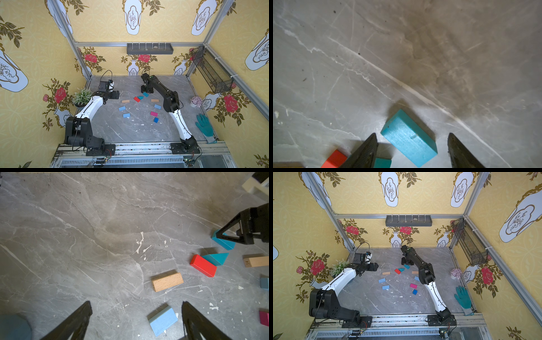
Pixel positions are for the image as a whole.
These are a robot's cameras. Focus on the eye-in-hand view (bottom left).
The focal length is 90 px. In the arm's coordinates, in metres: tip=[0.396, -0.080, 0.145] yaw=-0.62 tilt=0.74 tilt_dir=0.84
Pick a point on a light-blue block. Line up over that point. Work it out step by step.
Light-blue block: at (163, 320)
Where the gripper would land: (129, 292)
Offset right in the picture ≈ 0.074 m
Offset up in the picture ≈ -0.053 m
Picture right, in the arm's axes = (cos(yaw), sin(yaw)) = (cos(-0.62), sin(-0.62)) = (0.814, -0.581)
Picture up, in the arm's axes = (-sin(yaw), cos(yaw)) = (0.581, 0.814)
Move = offset right * picture right + offset up * picture up = 0.074 * (0.814, -0.581) + (-0.053) * (0.581, 0.814) = (0.029, -0.086) m
Goal = tip + move = (0.396, -0.080) + (0.029, -0.086) = (0.425, -0.166) m
Distance to move = sqrt(0.029^2 + (-0.086)^2) = 0.091 m
Already lined up (within 0.02 m)? 0.091 >= 0.02, so no
